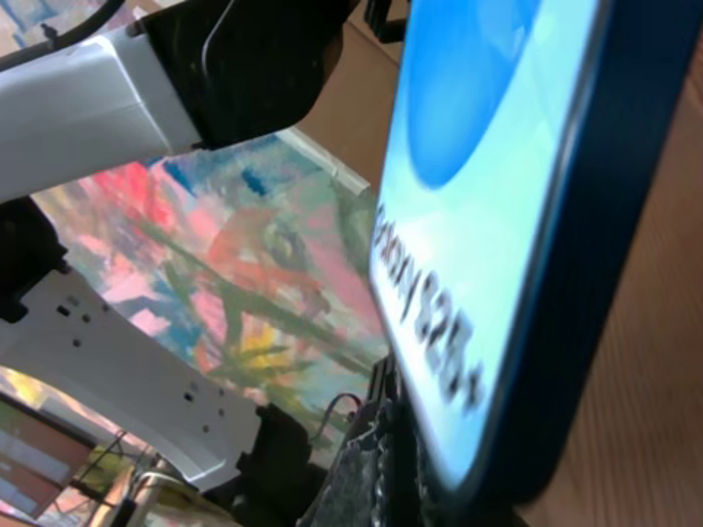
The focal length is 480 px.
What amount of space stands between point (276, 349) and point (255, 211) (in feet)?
1.451

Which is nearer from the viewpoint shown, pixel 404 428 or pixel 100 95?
pixel 404 428

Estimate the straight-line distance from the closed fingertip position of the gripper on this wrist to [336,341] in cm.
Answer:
114.2

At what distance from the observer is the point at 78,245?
3.922 ft

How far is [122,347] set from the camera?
1.125 feet

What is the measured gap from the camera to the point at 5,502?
211.2 centimetres

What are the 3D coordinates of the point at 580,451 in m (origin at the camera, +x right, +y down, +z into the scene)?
(0.158, 0.130, 0.315)

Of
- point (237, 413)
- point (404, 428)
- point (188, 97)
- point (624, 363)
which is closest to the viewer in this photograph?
point (404, 428)

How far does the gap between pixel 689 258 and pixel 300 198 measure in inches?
28.78

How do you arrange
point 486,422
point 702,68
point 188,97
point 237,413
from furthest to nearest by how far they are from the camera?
1. point 702,68
2. point 237,413
3. point 188,97
4. point 486,422

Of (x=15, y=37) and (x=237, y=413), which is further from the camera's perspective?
(x=15, y=37)

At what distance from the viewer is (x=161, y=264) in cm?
117.5

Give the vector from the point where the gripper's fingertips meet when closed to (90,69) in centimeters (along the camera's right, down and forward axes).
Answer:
(-11.0, -11.1, 10.0)

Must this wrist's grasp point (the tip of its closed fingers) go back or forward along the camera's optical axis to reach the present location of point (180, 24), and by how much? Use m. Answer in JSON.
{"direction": "forward", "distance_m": 0.087}

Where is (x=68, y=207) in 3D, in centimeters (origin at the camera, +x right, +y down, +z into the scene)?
(-63.7, -12.7, 112.0)

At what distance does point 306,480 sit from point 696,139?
452 millimetres

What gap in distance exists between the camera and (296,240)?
3.388ft

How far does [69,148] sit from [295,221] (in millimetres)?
784

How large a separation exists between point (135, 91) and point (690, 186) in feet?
1.306

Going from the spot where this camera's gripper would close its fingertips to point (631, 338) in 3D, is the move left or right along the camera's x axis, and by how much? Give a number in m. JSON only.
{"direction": "right", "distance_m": 0.198}

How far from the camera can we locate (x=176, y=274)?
3.894 ft

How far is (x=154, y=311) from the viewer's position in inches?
51.11

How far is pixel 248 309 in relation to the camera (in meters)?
1.216

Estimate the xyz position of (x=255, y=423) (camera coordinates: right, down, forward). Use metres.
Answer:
(-0.079, 0.134, 0.405)

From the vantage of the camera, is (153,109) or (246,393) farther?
(246,393)

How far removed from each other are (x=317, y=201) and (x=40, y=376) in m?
0.681

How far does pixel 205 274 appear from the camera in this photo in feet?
3.822
